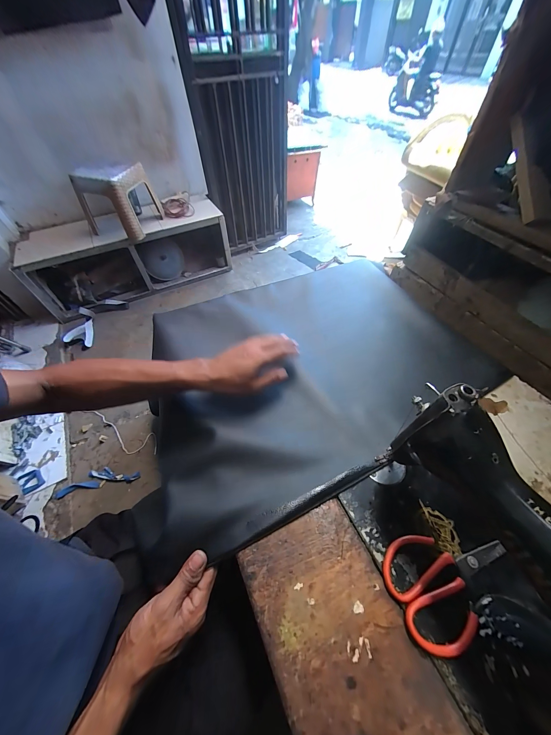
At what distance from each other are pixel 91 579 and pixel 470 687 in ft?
1.438

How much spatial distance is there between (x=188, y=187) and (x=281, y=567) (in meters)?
1.930

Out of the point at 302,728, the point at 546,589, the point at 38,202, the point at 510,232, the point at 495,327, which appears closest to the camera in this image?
the point at 546,589

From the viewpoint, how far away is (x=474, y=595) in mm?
284

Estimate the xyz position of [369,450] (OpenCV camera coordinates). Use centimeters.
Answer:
(14.5, 12.8, 38.2)

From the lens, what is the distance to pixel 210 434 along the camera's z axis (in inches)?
15.46

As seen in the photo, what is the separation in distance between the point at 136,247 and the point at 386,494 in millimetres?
1687

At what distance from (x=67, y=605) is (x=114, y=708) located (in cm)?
10.3

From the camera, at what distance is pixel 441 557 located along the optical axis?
0.993 ft

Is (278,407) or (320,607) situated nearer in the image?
(320,607)

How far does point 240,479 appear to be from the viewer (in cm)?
35.7

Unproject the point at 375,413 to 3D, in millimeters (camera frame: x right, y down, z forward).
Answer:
(173, 80, 430)

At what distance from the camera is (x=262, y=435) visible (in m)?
0.397

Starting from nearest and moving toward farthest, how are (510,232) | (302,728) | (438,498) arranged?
(302,728), (438,498), (510,232)

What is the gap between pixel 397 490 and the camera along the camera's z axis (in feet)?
1.164

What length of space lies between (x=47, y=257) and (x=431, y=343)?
175.7 centimetres

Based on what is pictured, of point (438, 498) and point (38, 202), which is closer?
point (438, 498)

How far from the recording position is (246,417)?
41.5 cm

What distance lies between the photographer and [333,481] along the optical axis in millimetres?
352

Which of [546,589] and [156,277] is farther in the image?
[156,277]

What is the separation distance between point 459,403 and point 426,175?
229.5 centimetres

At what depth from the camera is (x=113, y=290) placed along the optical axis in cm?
156.8

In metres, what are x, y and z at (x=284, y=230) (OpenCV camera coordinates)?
(0.083, -1.279, 2.306)
